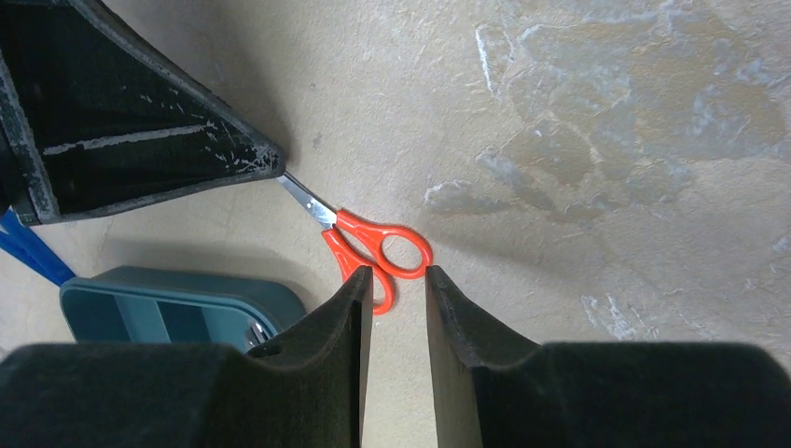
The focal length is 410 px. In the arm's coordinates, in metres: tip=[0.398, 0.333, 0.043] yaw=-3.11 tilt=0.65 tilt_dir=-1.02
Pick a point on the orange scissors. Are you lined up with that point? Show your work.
Orange scissors: pixel (369, 232)
Spot straight below the gripper: (419, 248)
Offset right in the image ≈ -0.023 m
Offset up in the image ≈ 0.004 m
Image right, in the arm's axes = (cos(yaw), sin(yaw)) = (cos(-3.11), sin(-3.11)) = (-1.000, -0.032)
Image up, in the arm's axes = (-sin(yaw), cos(yaw)) = (0.032, -1.000)
Move = offset right × image right + offset up × image up = -0.023 × (-1.000, -0.032) + 0.004 × (0.032, -1.000) = (0.023, -0.003) m
Target = tip + move = (0.398, 0.333) + (0.023, -0.003) = (0.421, 0.330) m
Distance to move = √(0.023² + (-0.003)²) = 0.023 m
Lined up (within 0.02 m)? 0.023 ≥ 0.02, so no
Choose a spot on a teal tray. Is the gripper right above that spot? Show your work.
Teal tray: pixel (210, 303)
Spot straight below the gripper: (419, 248)
Offset right in the image ≈ -0.094 m
Offset up in the image ≈ -0.031 m
Image right, in the arm's axes = (cos(yaw), sin(yaw)) = (cos(-3.11), sin(-3.11)) = (-1.000, -0.032)
Image up, in the arm's axes = (-sin(yaw), cos(yaw)) = (0.032, -1.000)
Move = offset right × image right + offset up × image up = -0.094 × (-1.000, -0.032) + (-0.031) × (0.032, -1.000) = (0.093, 0.034) m
Target = tip + move = (0.398, 0.333) + (0.093, 0.034) = (0.491, 0.367) m
Distance to move = √(0.093² + 0.034²) = 0.099 m
Lined up (within 0.02 m)? 0.099 ≥ 0.02, so no
